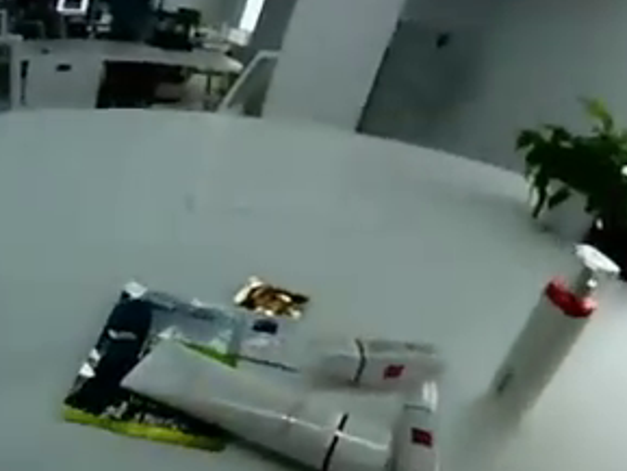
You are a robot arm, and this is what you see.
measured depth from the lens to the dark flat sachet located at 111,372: 31cm
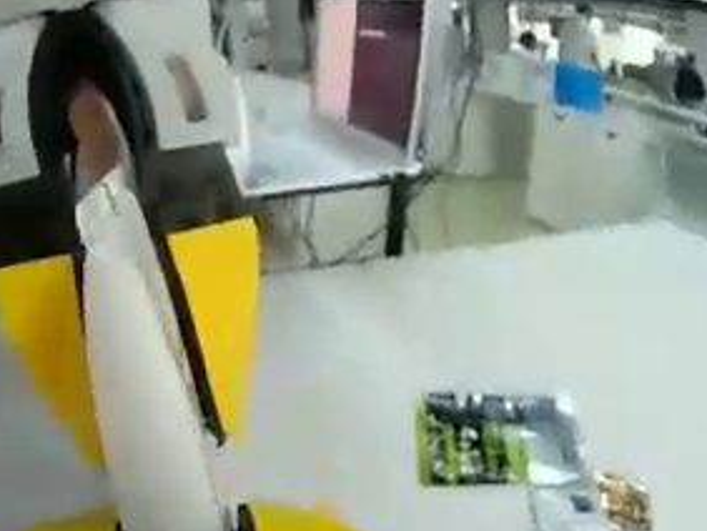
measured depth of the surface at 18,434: 37cm
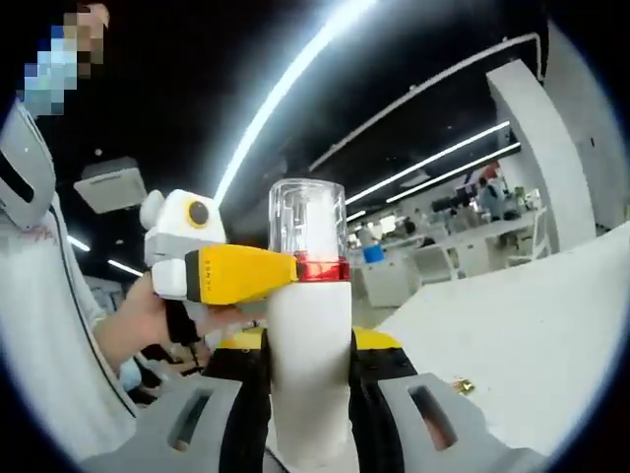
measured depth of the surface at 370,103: 235cm
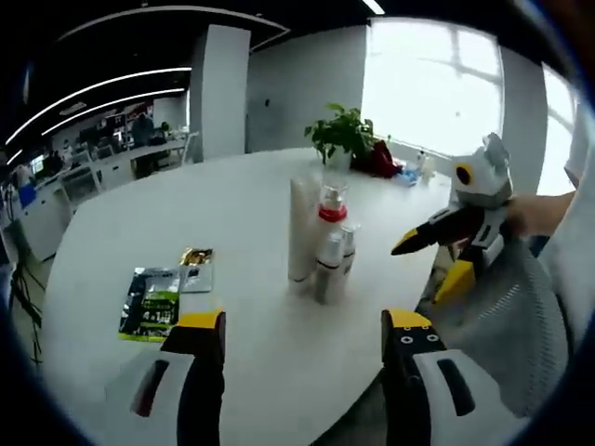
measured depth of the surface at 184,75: 358cm
